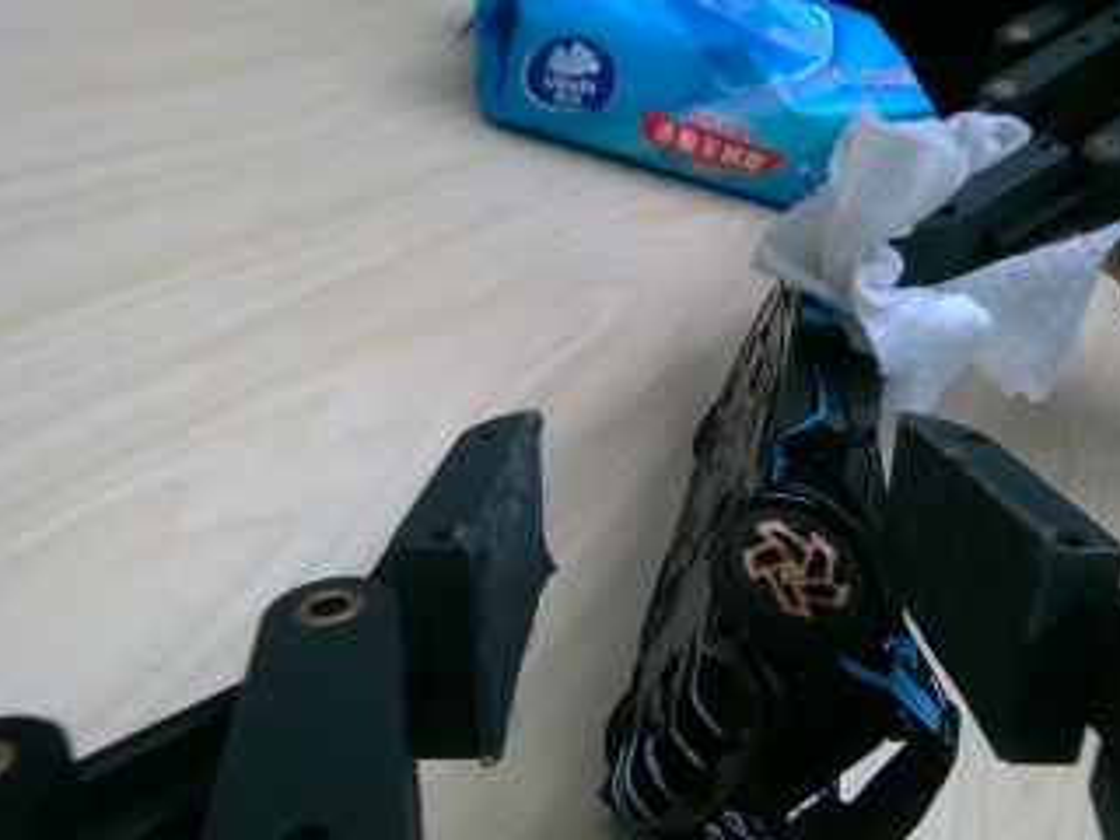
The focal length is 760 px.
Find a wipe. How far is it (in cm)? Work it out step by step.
Position in the image: (705, 89)
Endpoints: (484, 105), (932, 105)
Size in pixels = 932 − 484 = 448 px
Physical size ≈ 18.7 cm
Depth = focal length × physical size ÷ size in pixels = 760 × 18.7 ÷ 448 = 31.7 cm
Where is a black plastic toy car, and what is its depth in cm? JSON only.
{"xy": [782, 680], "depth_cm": 8.4}
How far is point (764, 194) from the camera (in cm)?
33.0
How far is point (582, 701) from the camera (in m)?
0.15
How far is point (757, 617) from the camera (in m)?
0.09
